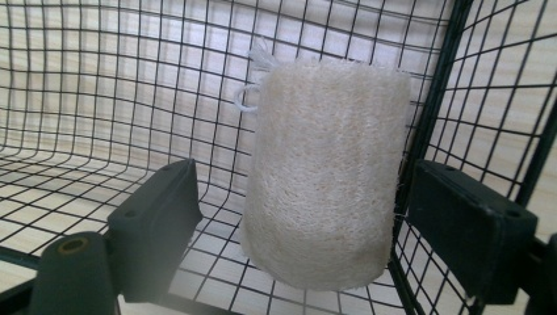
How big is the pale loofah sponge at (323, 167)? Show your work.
True size ~ 7.8 cm
Opposite edges: (308, 288), (338, 62)
Apparent size = sqrt((338 - 308)**2 + (288 - 62)**2) = 228 px
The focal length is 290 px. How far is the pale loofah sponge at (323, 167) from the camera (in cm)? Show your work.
Depth = focal length * true size / apparent size = 290 * 7.8 / 228 = 9.9 cm
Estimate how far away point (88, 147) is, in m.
0.183
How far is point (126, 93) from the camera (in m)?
0.170
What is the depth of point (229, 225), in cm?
17.2
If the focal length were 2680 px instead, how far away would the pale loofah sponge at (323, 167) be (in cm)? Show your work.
Depth = focal length * true size / apparent size = 2680 * 7.8 / 228 = 91.7 cm
